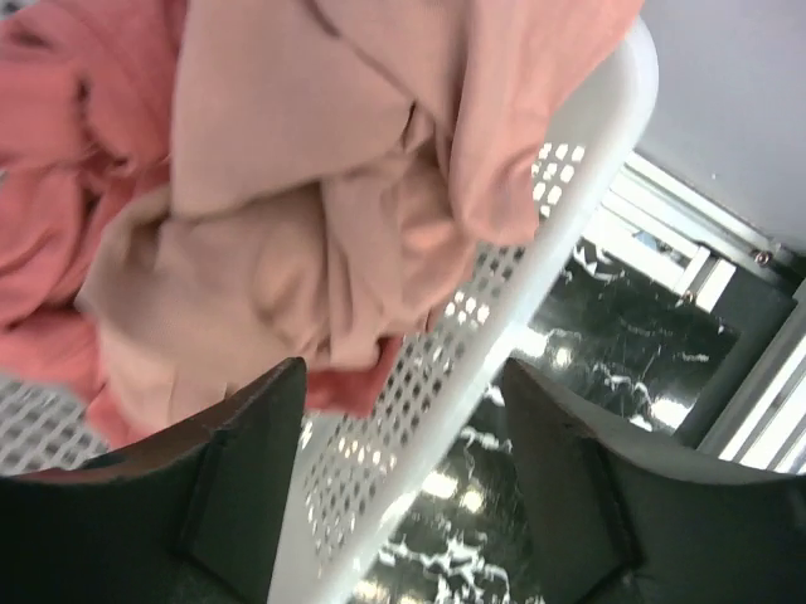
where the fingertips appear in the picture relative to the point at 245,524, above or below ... above
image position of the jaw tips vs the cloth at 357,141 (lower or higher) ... lower
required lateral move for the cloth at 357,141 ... left
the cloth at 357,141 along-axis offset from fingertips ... 74 millimeters
